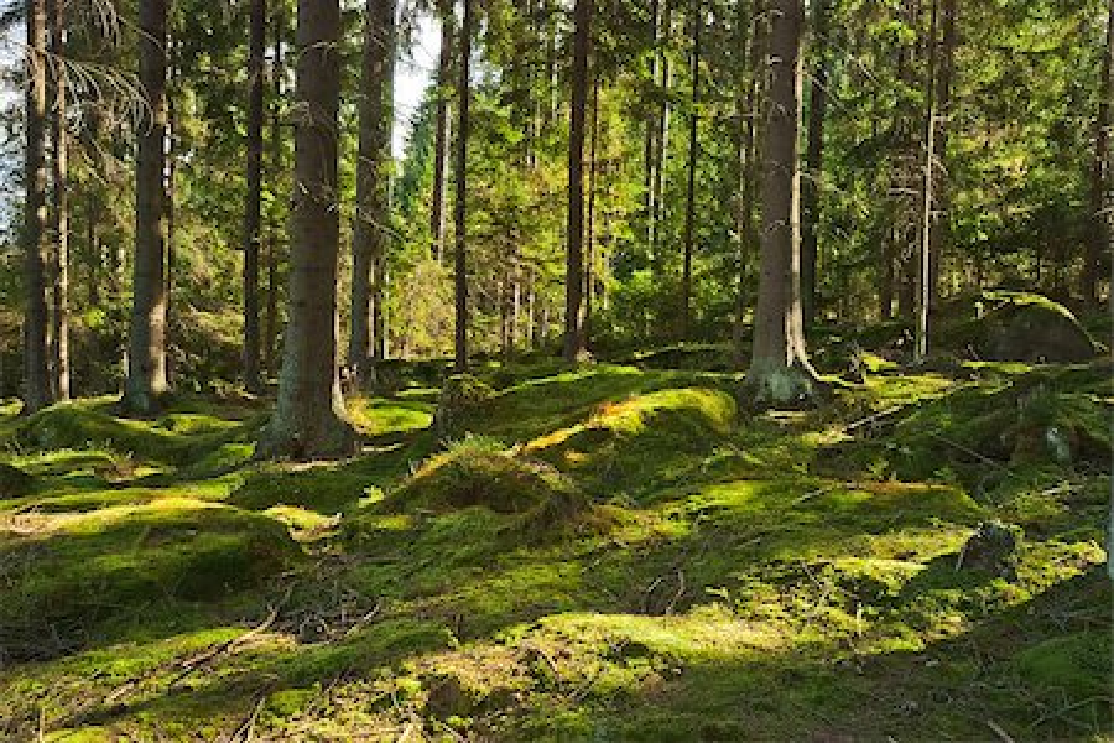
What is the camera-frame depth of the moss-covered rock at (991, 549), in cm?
459.4
